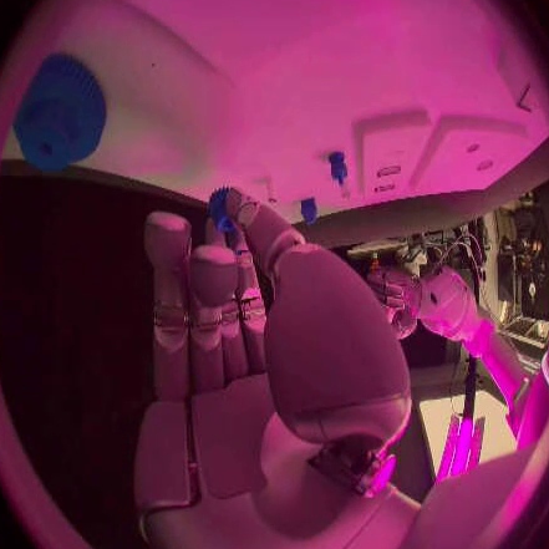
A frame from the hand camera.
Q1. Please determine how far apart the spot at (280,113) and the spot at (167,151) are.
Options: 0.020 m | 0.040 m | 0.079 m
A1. 0.079 m

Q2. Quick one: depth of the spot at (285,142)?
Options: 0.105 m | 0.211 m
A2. 0.105 m

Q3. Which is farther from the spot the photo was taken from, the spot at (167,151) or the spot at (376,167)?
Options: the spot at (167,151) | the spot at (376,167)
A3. the spot at (376,167)

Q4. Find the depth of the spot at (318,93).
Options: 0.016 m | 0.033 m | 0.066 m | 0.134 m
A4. 0.066 m

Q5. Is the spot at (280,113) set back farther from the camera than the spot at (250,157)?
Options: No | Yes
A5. No

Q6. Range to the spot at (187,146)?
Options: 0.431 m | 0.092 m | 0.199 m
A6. 0.092 m

